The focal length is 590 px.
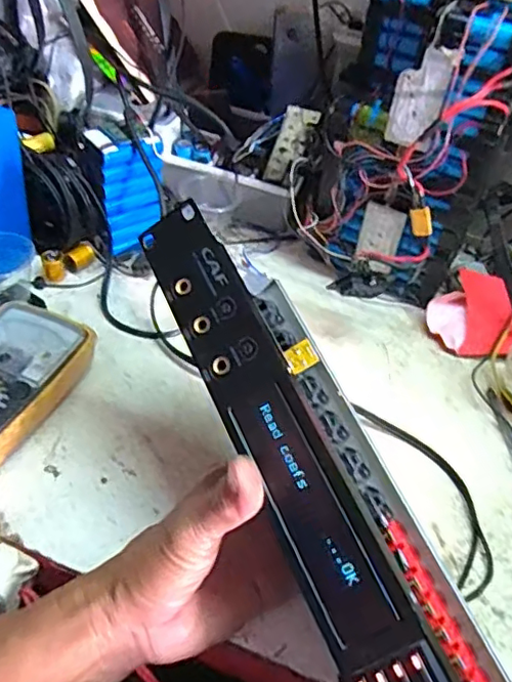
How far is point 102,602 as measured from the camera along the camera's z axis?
1.122 ft

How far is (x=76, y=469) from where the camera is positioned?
0.45 metres

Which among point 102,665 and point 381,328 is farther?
point 381,328

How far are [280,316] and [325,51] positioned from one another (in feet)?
1.32

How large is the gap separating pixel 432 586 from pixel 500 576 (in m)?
0.09

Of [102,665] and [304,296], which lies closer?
[102,665]

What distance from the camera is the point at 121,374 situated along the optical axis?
51.7 centimetres

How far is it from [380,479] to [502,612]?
0.12 m

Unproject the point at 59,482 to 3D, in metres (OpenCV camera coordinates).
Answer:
(-0.142, 0.098, 0.435)

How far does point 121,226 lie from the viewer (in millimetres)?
596

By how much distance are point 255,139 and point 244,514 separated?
1.368ft

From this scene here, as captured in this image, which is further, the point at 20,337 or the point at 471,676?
the point at 20,337

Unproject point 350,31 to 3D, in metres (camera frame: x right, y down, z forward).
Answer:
(0.096, -0.317, 0.564)

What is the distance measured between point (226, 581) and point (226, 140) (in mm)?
476

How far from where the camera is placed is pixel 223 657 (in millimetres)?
379

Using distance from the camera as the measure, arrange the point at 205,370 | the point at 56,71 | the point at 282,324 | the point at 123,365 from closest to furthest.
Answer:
1. the point at 205,370
2. the point at 282,324
3. the point at 123,365
4. the point at 56,71

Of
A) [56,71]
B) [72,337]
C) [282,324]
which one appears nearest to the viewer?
[282,324]

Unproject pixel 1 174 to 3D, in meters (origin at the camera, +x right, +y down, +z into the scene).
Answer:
(-0.226, -0.149, 0.497)

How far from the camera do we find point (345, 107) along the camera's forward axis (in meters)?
0.52

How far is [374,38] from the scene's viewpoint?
0.51 m

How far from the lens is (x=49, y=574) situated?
402mm

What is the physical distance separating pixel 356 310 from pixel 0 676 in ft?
1.38

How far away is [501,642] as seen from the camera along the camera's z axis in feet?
1.31
